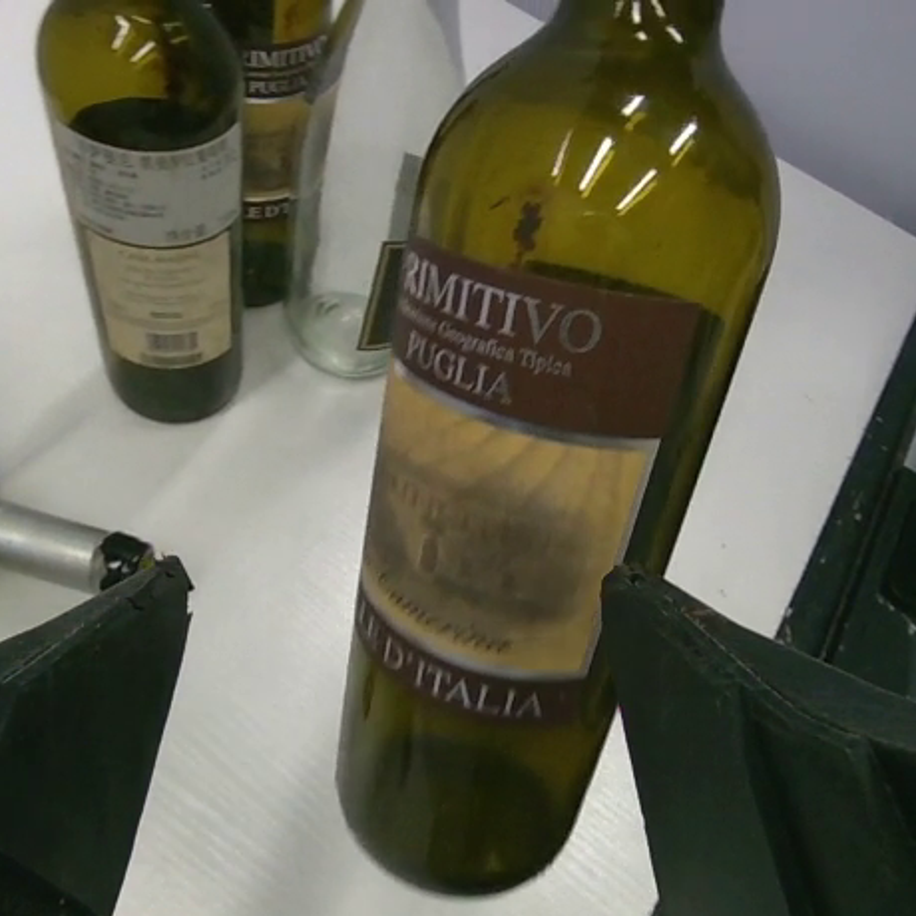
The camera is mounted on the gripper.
<question>Please state whether the brown label @ (548,353) is down or up from the wine bottle @ (389,78) in the image frame.</question>
<answer>Down</answer>
<question>Compared with the brown label @ (548,353), is the wine bottle @ (389,78) further right or left in the photo?</question>
<answer>Left</answer>
<question>The brown label @ (548,353) is the target. Does the wine bottle @ (389,78) need to go farther from the camera or closer to it to reach it? Answer with one word.</question>
<answer>Closer</answer>
